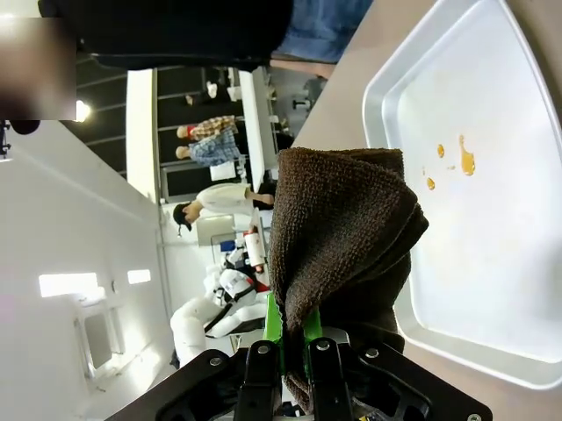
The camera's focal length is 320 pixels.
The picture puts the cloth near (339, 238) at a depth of 12.2 cm.
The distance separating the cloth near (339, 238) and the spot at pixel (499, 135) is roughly 22.1 cm.
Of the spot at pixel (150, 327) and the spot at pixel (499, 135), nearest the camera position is the spot at pixel (499, 135).
